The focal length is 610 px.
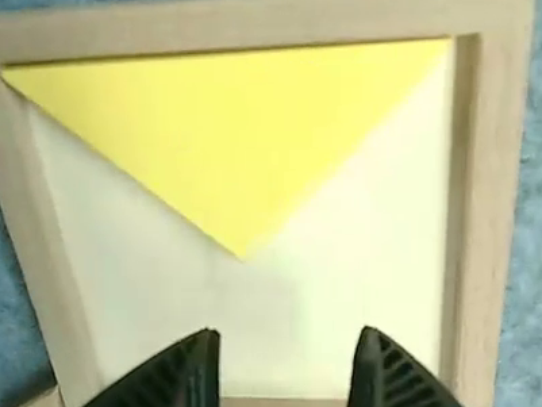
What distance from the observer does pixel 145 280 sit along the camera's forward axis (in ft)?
0.530

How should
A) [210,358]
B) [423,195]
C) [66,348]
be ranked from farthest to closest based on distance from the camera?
[66,348]
[423,195]
[210,358]

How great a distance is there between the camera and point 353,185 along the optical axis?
14.3cm

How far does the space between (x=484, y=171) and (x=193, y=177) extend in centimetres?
6.4

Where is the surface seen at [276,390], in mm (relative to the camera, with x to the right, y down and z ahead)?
(2, 54, 173)

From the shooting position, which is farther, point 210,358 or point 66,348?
point 66,348

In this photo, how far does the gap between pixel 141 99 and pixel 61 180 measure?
1.36 inches

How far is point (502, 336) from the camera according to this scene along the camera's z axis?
0.161 m

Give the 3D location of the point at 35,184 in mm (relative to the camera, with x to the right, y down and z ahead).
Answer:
(-59, -5, 152)

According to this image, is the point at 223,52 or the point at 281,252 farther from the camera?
the point at 281,252

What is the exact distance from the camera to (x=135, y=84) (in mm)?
132

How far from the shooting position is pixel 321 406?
0.171 meters

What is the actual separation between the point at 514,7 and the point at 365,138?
3.7 cm

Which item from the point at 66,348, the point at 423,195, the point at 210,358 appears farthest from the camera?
the point at 66,348

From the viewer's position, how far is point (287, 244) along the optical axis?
0.152 m

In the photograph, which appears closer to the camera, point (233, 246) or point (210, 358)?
point (210, 358)

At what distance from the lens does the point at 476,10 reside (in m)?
0.119

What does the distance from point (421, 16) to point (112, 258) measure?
0.312 feet

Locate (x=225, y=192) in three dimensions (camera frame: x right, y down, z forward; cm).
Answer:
(-1.1, -0.2, 14.0)

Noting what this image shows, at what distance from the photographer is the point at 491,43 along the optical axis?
122mm

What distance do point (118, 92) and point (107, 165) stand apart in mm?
22

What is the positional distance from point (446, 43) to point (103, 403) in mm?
92

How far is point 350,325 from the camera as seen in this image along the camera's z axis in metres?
0.160
